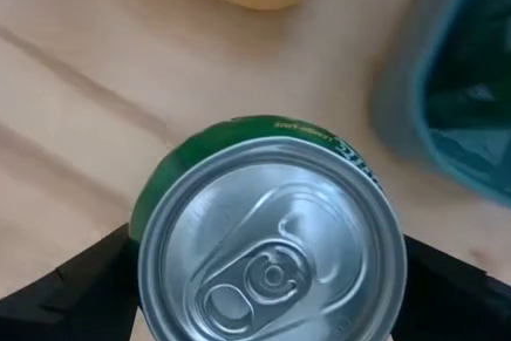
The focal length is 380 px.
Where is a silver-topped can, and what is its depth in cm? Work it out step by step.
Location: (265, 229)
Endpoints: (140, 248), (403, 248)
Size in pixels = 403 − 140 = 263 px
Physical size ≈ 5.9 cm
Depth = focal length × physical size / size in pixels = 380 × 5.9 / 263 = 8.5 cm
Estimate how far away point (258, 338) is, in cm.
8.8
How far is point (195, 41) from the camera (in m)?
0.211
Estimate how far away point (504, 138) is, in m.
0.219
